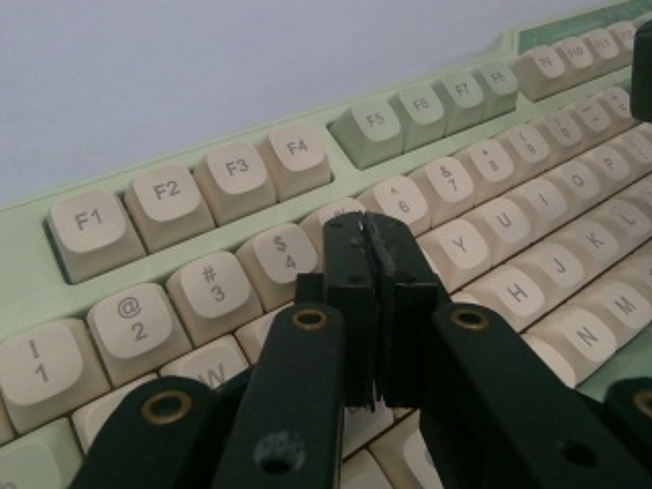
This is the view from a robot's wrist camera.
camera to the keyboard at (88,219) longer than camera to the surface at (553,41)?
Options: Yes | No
No
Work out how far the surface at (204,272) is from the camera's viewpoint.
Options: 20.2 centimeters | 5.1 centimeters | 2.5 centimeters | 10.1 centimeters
10.1 centimeters
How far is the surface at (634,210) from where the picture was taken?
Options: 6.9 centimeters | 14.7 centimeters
14.7 centimeters
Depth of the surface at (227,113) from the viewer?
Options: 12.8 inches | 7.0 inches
7.0 inches
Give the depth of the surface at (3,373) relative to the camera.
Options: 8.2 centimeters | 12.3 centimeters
8.2 centimeters
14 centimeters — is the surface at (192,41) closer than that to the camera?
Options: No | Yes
No
